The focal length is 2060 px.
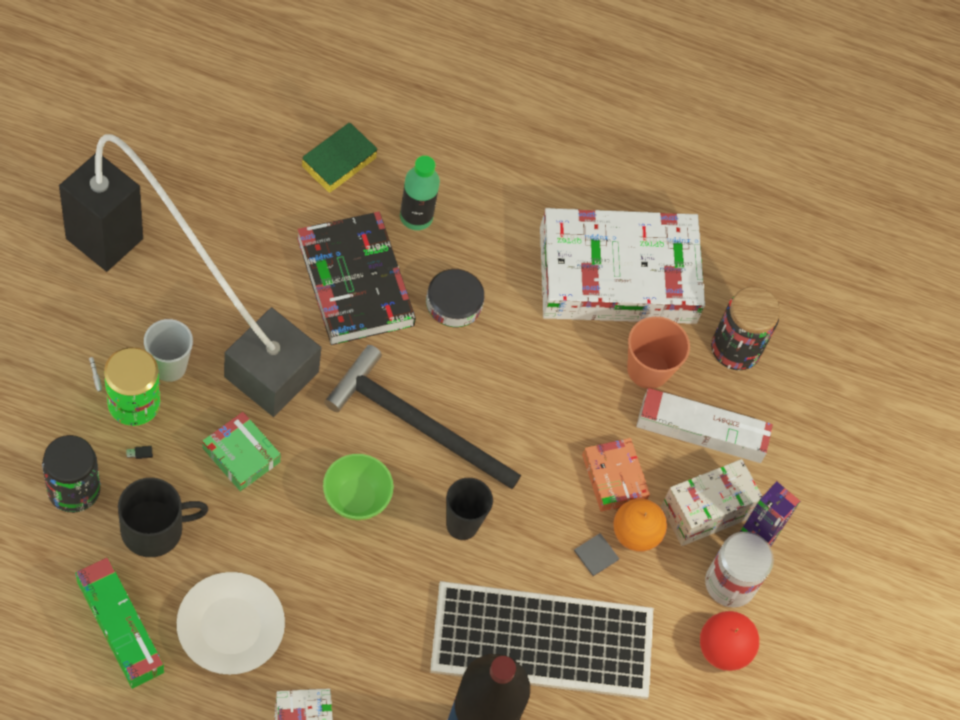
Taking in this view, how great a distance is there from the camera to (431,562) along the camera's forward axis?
9.464 feet

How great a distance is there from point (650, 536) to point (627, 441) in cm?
16.3

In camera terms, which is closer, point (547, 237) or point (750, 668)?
point (750, 668)

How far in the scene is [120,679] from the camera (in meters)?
2.759

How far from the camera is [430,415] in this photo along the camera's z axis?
2986 millimetres

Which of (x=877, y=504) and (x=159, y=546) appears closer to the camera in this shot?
(x=159, y=546)

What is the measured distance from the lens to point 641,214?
122.43 inches

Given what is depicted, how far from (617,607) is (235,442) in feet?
1.915

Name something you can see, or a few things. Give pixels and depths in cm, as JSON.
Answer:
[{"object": "box", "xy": [120, 623], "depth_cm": 275.2}]

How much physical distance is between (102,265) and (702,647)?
102.9 cm

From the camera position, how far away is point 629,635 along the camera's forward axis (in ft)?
9.366

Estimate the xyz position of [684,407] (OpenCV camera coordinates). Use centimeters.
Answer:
(29.8, 6.9, 299.6)

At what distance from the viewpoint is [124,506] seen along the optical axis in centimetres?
282.7

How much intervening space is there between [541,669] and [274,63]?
3.480 feet

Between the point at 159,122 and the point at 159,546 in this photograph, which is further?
the point at 159,122

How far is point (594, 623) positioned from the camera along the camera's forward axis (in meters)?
2.854

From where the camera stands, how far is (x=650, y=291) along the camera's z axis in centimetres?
305.1

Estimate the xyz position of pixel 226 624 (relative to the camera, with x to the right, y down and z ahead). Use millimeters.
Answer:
(-346, 361, 2806)
